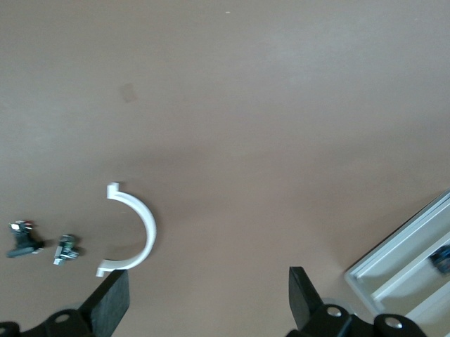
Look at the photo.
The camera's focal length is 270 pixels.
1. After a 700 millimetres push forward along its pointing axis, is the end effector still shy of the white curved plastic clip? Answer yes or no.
No
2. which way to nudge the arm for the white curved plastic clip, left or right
Should be left.
